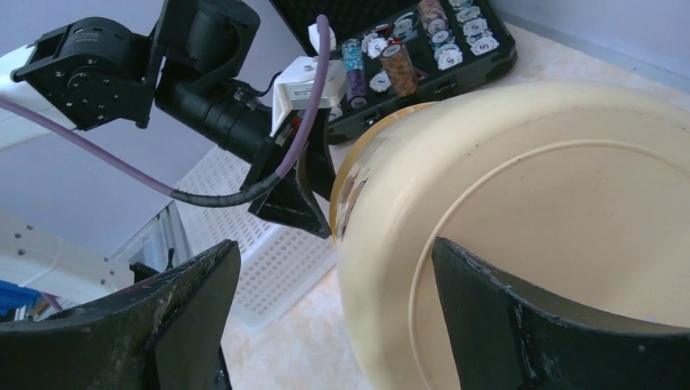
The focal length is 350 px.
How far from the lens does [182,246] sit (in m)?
0.721

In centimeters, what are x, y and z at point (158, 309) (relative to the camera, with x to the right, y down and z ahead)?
(-4.4, 2.6, 8.2)

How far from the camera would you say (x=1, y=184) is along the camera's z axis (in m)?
0.638

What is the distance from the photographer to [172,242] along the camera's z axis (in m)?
0.745

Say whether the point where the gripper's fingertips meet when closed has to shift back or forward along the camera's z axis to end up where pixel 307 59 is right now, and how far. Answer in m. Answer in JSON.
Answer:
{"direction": "forward", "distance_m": 0.127}

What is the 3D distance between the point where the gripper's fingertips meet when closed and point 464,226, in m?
0.053

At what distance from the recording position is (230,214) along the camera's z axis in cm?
54.3

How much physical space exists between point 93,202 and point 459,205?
0.835 metres

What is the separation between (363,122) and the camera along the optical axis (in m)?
0.579

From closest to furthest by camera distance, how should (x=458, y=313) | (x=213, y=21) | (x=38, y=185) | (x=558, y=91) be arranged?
(x=458, y=313)
(x=558, y=91)
(x=213, y=21)
(x=38, y=185)

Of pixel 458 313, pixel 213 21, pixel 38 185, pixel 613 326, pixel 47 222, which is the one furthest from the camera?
pixel 47 222

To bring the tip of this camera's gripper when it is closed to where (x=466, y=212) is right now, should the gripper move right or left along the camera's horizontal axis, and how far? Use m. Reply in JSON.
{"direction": "right", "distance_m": 0.053}

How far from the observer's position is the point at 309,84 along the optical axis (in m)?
0.261

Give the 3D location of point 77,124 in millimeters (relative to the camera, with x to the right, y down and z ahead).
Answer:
(-217, -59, 281)

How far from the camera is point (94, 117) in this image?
280mm

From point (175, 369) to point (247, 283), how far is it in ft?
1.405

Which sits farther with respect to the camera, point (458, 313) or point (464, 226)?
point (464, 226)

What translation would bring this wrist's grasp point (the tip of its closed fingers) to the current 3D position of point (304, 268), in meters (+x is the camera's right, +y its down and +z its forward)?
(-0.057, 0.086, 0.379)

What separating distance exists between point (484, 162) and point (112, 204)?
842 mm

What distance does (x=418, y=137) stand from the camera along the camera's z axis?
148mm

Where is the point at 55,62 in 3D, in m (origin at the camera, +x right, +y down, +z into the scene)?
(-0.206, -0.096, 0.248)

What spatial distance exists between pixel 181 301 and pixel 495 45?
55.4 centimetres

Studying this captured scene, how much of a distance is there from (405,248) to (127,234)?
87.4cm

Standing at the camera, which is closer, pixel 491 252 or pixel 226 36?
pixel 491 252

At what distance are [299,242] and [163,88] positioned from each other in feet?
0.898

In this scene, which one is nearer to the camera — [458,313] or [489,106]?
[458,313]
